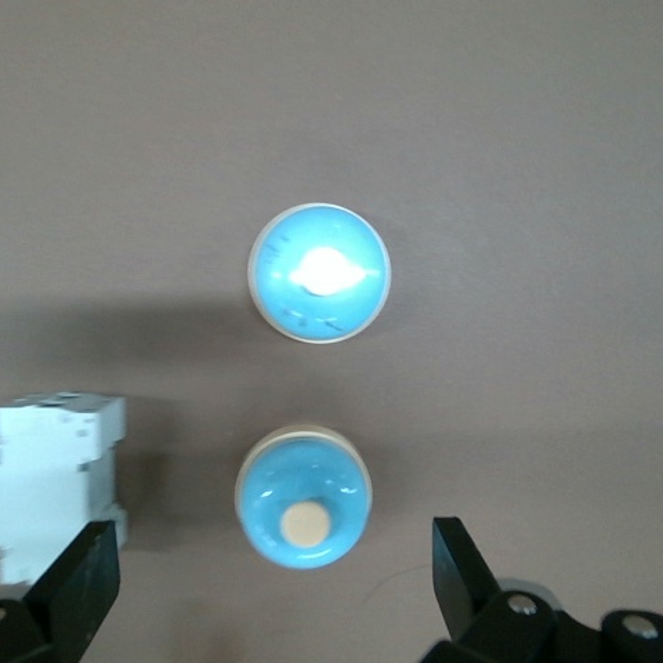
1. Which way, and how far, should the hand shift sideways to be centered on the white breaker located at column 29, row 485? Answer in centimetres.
Roughly 10.9 cm left for the white breaker located at column 29, row 485.
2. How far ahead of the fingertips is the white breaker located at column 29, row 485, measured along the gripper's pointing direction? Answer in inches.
Roughly 2.5 in ahead of the tips.
